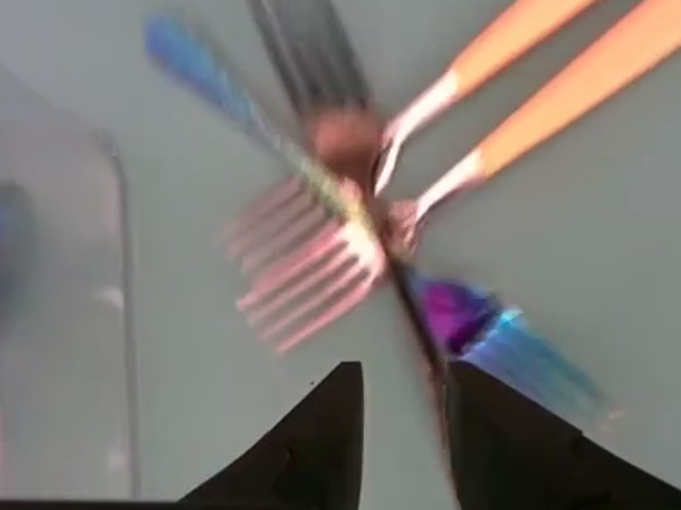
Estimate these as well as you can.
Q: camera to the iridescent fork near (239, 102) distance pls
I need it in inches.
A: Approximately 8.3in
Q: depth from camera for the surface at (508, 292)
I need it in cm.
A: Approximately 19.5cm
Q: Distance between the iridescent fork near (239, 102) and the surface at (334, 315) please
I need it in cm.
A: Approximately 8.3cm
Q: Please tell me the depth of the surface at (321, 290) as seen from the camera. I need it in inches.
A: Approximately 8.0in
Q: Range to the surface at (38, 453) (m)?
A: Approximately 0.213m
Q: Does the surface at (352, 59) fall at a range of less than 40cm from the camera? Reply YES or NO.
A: YES
